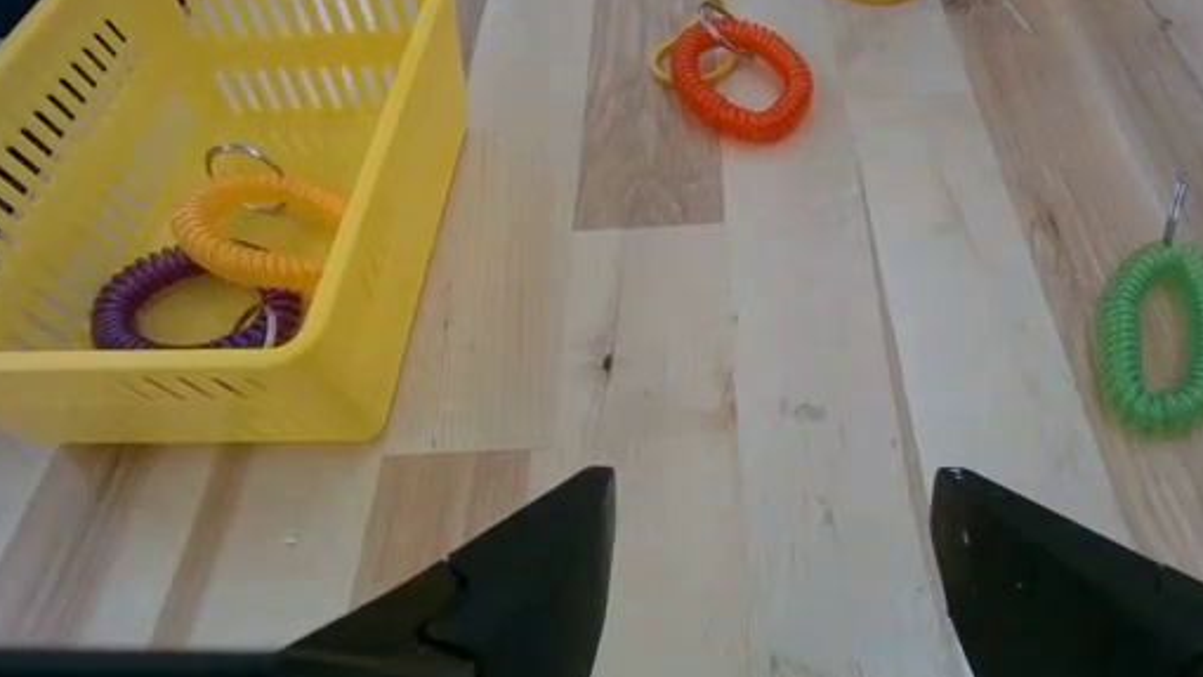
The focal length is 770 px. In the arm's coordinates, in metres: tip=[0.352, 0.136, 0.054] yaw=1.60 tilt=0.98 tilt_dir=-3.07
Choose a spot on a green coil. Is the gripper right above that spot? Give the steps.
Green coil: pixel (1164, 333)
Where the gripper would land: (769, 634)
Gap right in the image ~ 0.108 m
Gap up in the image ~ 0.076 m
Image right, in the arm's axes = (cos(yaw), sin(yaw)) = (cos(1.60), sin(1.60)) = (-0.029, 1.000)
Image up, in the arm's axes = (-sin(yaw), cos(yaw)) = (-1.000, -0.029)
Move = gap right * image right + gap up * image up = 0.108 * (-0.029, 1.000) + 0.076 * (-1.000, -0.029) = (-0.079, 0.106) m
Goal = tip + move = (0.352, 0.136) + (-0.079, 0.106) = (0.273, 0.242) m
Distance to move = sqrt((-0.079)**2 + 0.106**2) = 0.132 m
Lined up (within 0.02 m)? 0.132 >= 0.02, so no
